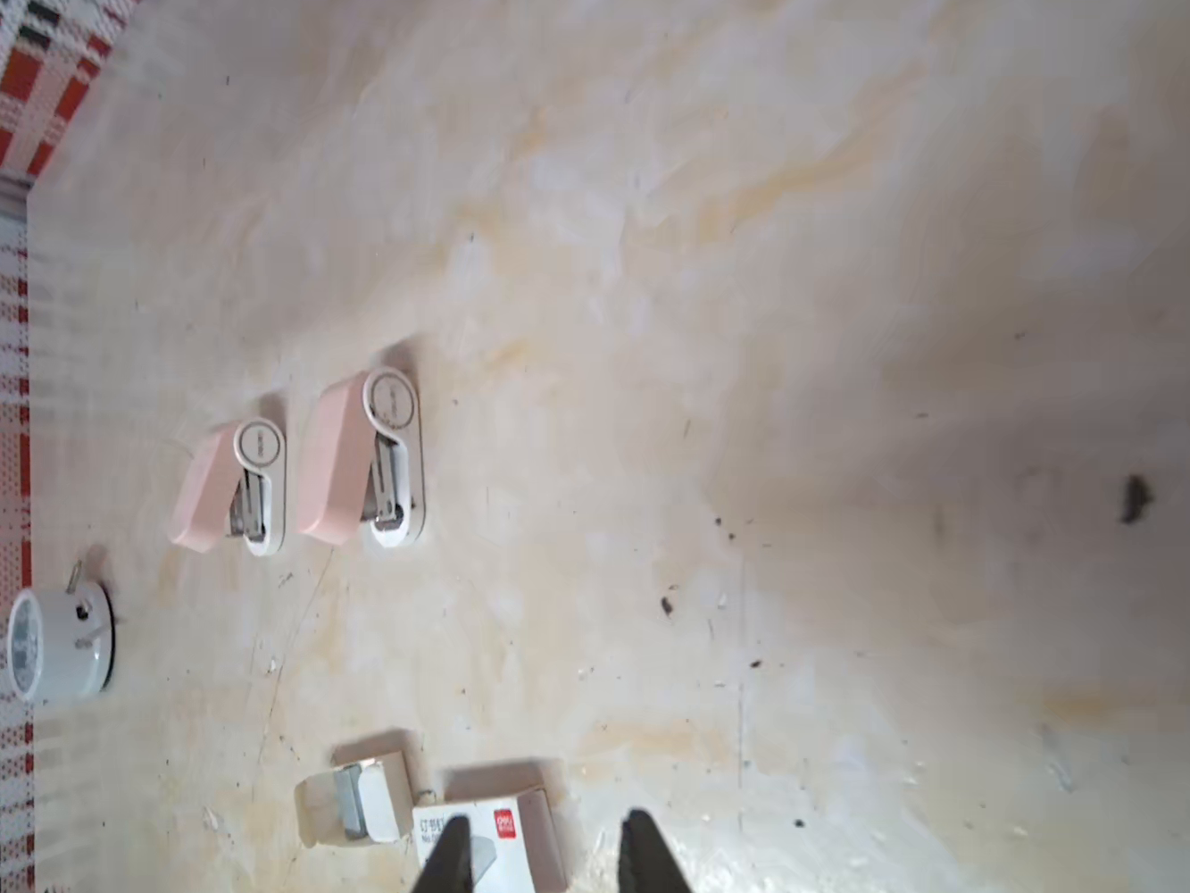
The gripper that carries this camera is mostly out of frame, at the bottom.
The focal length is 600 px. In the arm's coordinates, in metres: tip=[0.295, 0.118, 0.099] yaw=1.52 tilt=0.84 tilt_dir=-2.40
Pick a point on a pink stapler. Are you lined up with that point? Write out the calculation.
Pink stapler: at (359, 483)
Spot straight below the gripper: (533, 857)
Error right in the picture ≈ -0.130 m
Error up in the picture ≈ 0.073 m
Picture right, in the arm's axes = (cos(yaw), sin(yaw)) = (cos(1.52), sin(1.52)) = (0.051, 0.999)
Picture up, in the arm's axes = (-sin(yaw), cos(yaw)) = (-0.999, 0.051)
Move = error right × picture right + error up × picture up = -0.130 × (0.051, 0.999) + 0.073 × (-0.999, 0.051) = (-0.080, -0.126) m
Target = tip + move = (0.295, 0.118) + (-0.080, -0.126) = (0.215, -0.008) m
Distance to move = √((-0.080)² + (-0.126)²) = 0.149 m
Lined up (within 0.02 m)? 0.149 ≥ 0.02, so no
